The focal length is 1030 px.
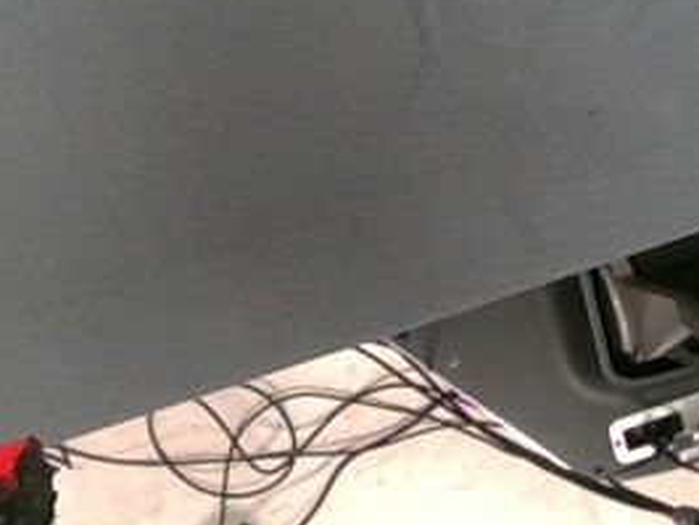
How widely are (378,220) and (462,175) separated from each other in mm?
22

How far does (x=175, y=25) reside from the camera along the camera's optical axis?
0.212 meters

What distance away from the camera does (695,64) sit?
9.22 inches

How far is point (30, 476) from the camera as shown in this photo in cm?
8.8

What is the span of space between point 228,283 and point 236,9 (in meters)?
0.064

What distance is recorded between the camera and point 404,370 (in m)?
1.169

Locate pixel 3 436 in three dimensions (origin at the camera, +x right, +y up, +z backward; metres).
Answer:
(-0.085, -0.043, -0.248)

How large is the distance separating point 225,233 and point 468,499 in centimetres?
110.4

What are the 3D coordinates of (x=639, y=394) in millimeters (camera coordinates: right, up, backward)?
(264, -120, -949)

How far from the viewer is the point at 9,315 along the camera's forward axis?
0.235m

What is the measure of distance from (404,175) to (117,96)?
2.62 inches

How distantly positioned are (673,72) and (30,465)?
188 mm

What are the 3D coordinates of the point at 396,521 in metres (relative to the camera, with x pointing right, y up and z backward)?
(0.058, -0.321, -1.282)

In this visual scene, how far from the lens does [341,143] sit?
0.229 meters

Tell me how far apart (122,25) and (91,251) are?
2.08 inches

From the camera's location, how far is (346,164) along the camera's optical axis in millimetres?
232

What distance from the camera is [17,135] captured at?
0.217 metres

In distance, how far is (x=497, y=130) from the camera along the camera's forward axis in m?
0.234
